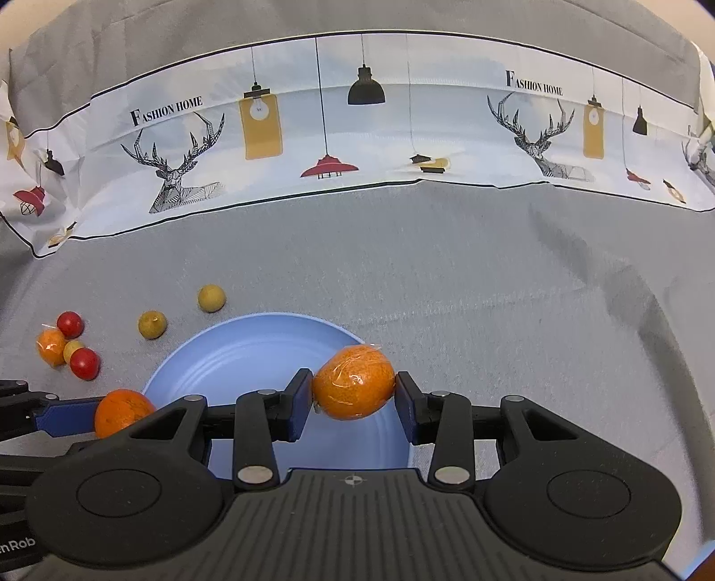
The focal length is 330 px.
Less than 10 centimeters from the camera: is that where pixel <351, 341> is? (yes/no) No.
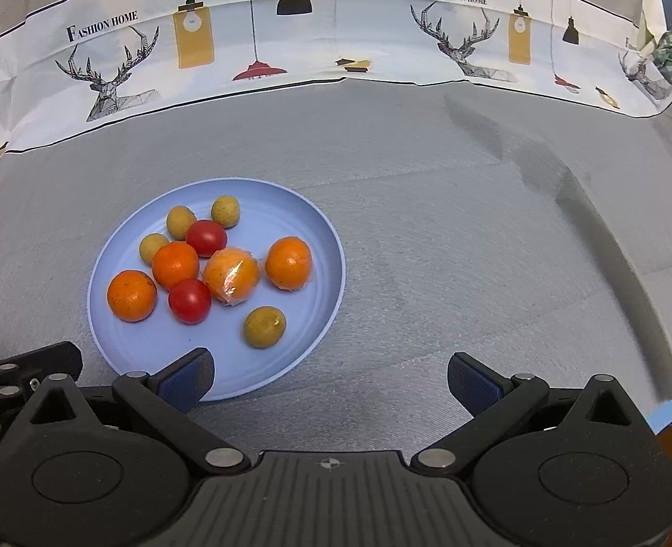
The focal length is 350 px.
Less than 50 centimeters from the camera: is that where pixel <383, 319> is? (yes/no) Yes.
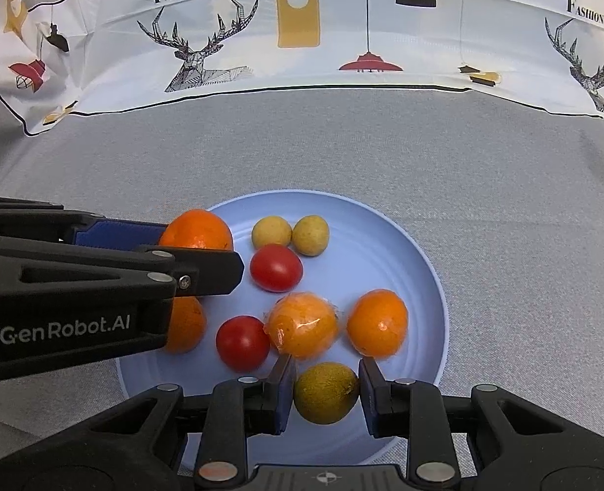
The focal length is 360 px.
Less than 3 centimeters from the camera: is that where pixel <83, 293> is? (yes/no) No.
